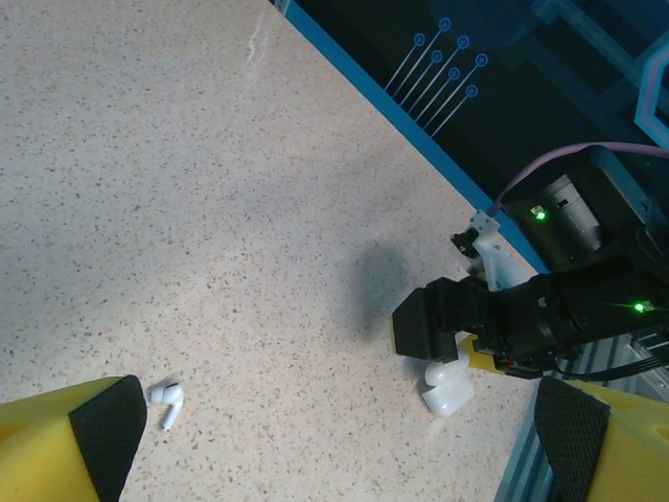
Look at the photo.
Question: Please report the distance between the lens and point (237, 436).
(a) 56 centimeters
(b) 190 centimeters
(c) 103 centimeters
(d) 31 centimeters
Answer: (d) 31 centimeters

Question: How far does point (22, 168) sit from point (26, 144)?
(a) 3 centimeters
(b) 5 centimeters
Answer: (a) 3 centimeters

Question: How long would a straight line from point (88, 458) to point (237, 436) be?
(a) 50 centimeters
(b) 25 centimeters
(c) 13 centimeters
(d) 97 centimeters
Answer: (b) 25 centimeters

Question: Check which of point (319, 417) and point (88, 458) is farther from the camera.
(a) point (319, 417)
(b) point (88, 458)
Answer: (a) point (319, 417)

Question: Estimate depth: point (26, 144).
(a) 35 centimeters
(b) 14 centimeters
(c) 22 centimeters
(d) 9 centimeters
Answer: (a) 35 centimeters

Question: How far is point (22, 168) from me, looking through this camera?
(a) 23 centimeters
(b) 70 centimeters
(c) 34 centimeters
(d) 49 centimeters
Answer: (c) 34 centimeters

Question: How far is point (642, 432) from where the picture was taken?
(a) 15 centimeters
(b) 3 centimeters
(c) 7 centimeters
Answer: (c) 7 centimeters

Question: what is distance between point (263, 52) and point (319, 417)
(a) 48 centimeters
(b) 79 centimeters
Answer: (a) 48 centimeters

